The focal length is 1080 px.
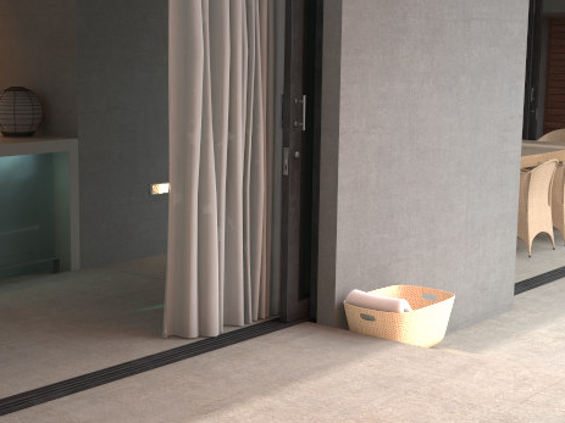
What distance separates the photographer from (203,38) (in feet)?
18.2

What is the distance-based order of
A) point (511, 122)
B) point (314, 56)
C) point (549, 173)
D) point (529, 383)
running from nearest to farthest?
point (529, 383) < point (314, 56) < point (511, 122) < point (549, 173)

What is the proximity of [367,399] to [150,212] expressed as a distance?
3400 millimetres

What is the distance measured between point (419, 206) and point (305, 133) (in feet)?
3.32

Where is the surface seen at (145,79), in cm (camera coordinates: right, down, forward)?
(-97, -94, 767)

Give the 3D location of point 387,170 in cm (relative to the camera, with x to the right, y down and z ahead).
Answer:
(61, -24, 629)

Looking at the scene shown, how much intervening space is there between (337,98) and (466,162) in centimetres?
149

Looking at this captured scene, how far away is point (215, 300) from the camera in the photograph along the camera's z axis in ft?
18.7

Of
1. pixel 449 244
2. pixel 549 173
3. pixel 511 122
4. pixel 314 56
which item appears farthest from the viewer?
pixel 549 173

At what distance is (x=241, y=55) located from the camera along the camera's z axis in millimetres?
5694

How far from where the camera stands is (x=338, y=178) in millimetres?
5923

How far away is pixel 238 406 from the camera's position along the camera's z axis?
4.71m

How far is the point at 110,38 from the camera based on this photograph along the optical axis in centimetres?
737

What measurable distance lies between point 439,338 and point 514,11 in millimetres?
2456

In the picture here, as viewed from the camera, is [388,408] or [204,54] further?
[204,54]

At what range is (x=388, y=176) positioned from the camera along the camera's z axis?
249 inches

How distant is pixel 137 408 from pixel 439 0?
3.25m

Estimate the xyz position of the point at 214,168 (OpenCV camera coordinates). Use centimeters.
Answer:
(-36, -22, 564)

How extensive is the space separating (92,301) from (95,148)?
4.38 feet

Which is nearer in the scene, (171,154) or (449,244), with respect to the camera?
(171,154)

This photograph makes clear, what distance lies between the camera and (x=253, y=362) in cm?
536

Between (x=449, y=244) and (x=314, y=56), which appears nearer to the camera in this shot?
(x=314, y=56)

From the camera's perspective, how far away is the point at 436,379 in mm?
5137
